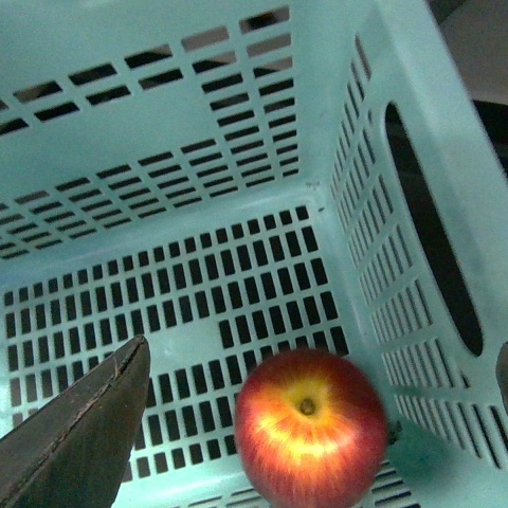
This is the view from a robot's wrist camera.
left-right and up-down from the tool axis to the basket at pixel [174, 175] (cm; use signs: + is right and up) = -8.6, -2.4
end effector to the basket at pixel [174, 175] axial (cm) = 20.1
